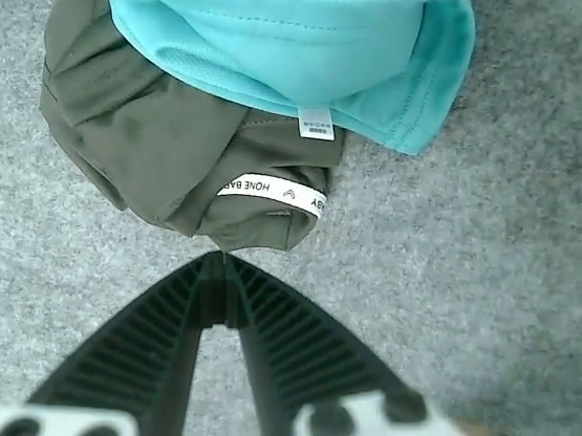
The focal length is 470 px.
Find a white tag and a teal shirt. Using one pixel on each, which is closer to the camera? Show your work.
White tag: at (251, 184), depth ≈ 21.1 cm
Teal shirt: at (277, 22), depth ≈ 15.2 cm
Depths: 15.2 < 21.1
Closer to the camera: teal shirt
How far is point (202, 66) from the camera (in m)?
0.173
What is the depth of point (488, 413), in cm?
24.0
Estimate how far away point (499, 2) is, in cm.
20.0
